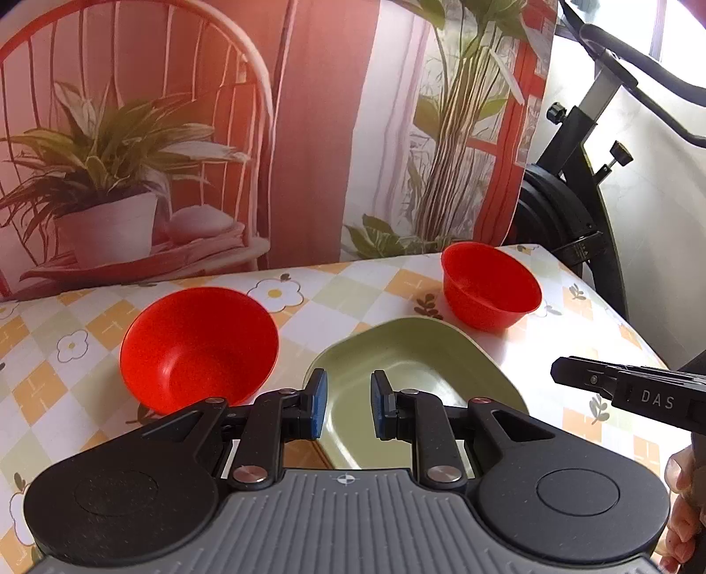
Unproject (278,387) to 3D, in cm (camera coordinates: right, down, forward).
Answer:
(-5.4, 7.1, 25.2)

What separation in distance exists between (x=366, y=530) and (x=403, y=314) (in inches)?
11.63

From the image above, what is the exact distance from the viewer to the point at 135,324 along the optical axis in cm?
21.3

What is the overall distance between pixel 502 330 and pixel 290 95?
35.9 centimetres

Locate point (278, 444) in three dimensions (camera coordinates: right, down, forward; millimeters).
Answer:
(-16, 35, 72)

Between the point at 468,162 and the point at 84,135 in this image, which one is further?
the point at 468,162

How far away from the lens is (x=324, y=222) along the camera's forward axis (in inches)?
19.15

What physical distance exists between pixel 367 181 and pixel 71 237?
1.393 ft

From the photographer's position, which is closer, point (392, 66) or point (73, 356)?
point (73, 356)

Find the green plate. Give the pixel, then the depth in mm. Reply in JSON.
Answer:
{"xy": [415, 367], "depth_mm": 260}

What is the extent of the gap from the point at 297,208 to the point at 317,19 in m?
0.26

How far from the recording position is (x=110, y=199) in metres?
0.31

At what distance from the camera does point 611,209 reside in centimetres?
70.1

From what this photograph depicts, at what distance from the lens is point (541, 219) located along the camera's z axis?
26.03 inches

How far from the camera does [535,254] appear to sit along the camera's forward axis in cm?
47.9

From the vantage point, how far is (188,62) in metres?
0.24

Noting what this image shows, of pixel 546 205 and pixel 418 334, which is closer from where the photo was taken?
pixel 418 334

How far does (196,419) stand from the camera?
84 millimetres
